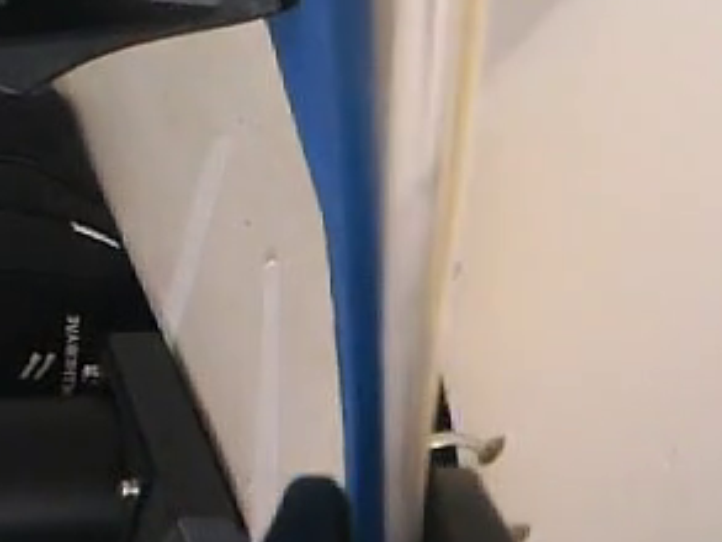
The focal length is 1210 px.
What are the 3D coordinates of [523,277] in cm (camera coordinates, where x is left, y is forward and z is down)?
(-4.5, 33.5, 0.2)

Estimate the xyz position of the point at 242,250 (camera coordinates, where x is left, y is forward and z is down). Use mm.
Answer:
(49, 507, -9)

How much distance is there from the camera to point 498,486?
1.108 ft

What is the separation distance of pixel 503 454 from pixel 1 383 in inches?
13.19

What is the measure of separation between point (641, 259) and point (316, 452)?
0.578 ft

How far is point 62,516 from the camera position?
486mm

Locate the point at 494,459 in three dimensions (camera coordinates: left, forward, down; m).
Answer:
(-0.037, 0.341, 0.053)

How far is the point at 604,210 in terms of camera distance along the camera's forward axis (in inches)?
12.08

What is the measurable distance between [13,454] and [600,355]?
10.68 inches

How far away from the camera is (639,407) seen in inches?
11.46

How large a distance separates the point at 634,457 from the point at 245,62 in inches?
11.34

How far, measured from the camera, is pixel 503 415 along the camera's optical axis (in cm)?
33.8

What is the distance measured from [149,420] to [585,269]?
0.251 meters

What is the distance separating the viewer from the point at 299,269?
18.06 inches

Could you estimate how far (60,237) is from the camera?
2.070ft

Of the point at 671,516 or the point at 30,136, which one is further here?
the point at 30,136

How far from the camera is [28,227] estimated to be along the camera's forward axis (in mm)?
626

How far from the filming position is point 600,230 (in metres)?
0.308

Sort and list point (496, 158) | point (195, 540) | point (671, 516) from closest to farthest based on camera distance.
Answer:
point (671, 516) < point (496, 158) < point (195, 540)

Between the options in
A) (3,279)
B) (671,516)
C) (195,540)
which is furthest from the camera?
(3,279)

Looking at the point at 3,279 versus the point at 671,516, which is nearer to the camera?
the point at 671,516

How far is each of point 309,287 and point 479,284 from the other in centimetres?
11.0
